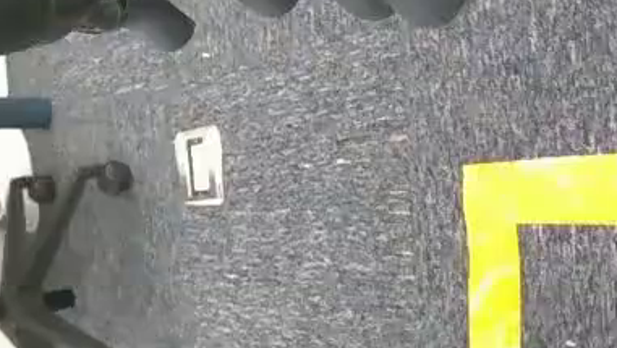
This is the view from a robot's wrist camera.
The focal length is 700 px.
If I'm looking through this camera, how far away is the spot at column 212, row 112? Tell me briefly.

Approximately 34.5 in.

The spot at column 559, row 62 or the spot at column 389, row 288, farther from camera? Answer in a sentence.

That's the spot at column 389, row 288.

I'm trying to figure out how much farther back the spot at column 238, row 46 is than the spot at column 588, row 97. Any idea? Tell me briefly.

11.6 in more distance.

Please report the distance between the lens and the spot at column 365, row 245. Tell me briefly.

About 28.0 in.

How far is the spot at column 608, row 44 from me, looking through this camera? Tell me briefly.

Close to 20.7 in.

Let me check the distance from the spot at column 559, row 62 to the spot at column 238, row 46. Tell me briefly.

Estimated: 15.7 in.

